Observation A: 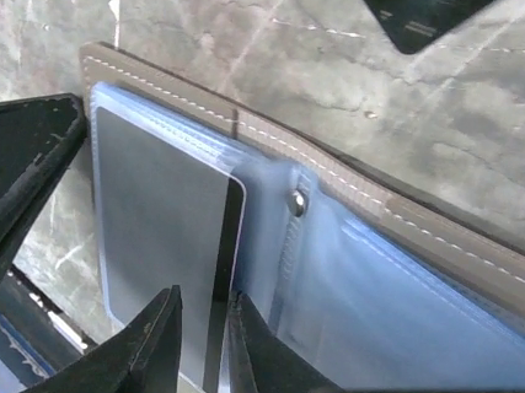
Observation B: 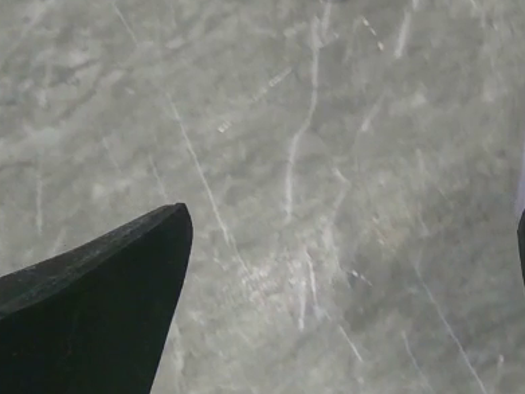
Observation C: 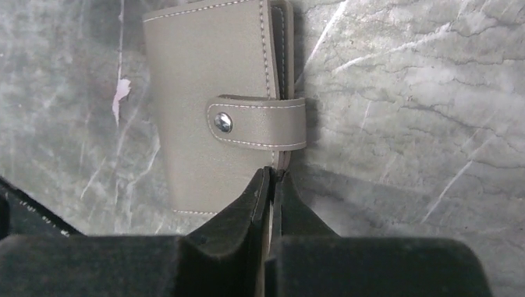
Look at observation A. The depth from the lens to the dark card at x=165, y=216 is 15 cm.
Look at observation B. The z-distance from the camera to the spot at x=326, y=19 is 31 cm.
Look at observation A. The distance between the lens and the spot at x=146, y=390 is 8 cm.
